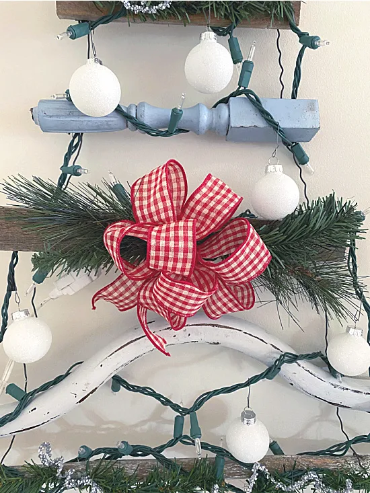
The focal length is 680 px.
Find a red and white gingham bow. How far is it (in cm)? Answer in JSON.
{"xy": [184, 251], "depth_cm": 57.8}
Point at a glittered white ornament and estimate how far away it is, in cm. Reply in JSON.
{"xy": [208, 65], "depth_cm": 62.4}
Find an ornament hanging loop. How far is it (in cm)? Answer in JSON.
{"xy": [276, 147], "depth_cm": 69.6}
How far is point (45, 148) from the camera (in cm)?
70.1
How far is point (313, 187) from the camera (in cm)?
71.7
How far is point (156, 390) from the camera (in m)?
0.75
